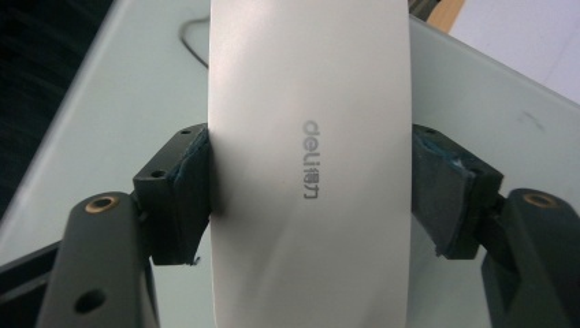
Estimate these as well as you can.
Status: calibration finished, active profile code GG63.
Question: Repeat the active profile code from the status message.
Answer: GG63

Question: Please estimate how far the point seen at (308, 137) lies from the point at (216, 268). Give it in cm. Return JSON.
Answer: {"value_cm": 5.1}

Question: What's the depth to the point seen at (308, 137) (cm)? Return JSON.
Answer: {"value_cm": 9.0}

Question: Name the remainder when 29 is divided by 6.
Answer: The remainder is 5.

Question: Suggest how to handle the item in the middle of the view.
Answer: Hold it evenly by both sides

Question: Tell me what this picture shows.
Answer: A smooth white rectangular object with a grey "deli" logo sits between two black gripper fingers above a pale surface.

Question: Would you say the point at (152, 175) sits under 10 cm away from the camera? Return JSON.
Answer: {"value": true}

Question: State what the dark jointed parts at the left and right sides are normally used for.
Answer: Gripping and holding things

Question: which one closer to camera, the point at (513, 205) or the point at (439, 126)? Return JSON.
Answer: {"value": "point at (513, 205)"}

